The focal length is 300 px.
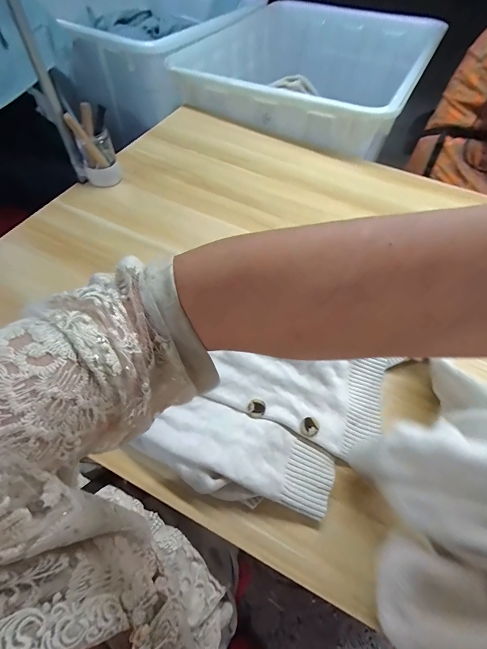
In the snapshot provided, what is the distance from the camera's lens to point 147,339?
171 mm

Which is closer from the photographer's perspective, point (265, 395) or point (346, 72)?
point (265, 395)

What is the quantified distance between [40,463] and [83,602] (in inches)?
4.43

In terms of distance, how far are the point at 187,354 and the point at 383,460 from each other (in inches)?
12.17

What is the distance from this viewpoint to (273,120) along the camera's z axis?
3.101ft

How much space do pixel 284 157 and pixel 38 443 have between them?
106.4cm

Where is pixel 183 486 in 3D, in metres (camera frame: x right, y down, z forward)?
(-0.085, 0.228, 0.428)

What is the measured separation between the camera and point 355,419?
1.560 feet

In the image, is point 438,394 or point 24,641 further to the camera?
point 438,394

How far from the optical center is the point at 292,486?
41.5 centimetres

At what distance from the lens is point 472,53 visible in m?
0.914

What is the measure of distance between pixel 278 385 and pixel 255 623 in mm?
861

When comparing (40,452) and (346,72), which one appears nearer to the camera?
(40,452)

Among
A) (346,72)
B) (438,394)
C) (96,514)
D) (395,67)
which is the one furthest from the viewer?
(346,72)

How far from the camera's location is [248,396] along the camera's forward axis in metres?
0.463

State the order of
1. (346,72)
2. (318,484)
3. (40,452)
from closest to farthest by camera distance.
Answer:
1. (40,452)
2. (318,484)
3. (346,72)

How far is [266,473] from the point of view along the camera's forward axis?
0.410 m

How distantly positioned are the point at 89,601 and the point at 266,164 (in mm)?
1075

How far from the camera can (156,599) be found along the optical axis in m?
0.242

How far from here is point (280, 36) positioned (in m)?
1.446

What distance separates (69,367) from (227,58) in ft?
5.035

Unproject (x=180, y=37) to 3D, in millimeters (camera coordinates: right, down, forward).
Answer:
(-216, -995, 1054)

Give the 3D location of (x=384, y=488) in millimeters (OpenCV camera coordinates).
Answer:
(172, 199, 369)
